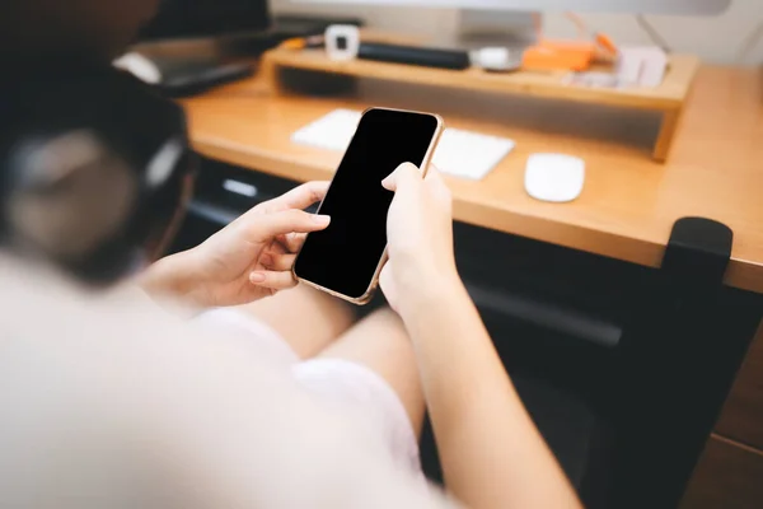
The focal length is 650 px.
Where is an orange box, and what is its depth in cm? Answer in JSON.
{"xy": [560, 55], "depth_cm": 87.7}
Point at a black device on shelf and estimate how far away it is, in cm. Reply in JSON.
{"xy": [415, 55], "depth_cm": 84.9}
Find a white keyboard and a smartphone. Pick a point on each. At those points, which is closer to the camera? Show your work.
White keyboard: at (446, 153), depth ~ 74.6 cm
Smartphone: at (365, 202), depth ~ 52.4 cm
Depths: 52.4 < 74.6
Closer: smartphone
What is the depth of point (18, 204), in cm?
37.4
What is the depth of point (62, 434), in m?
0.31
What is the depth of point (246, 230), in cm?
51.7
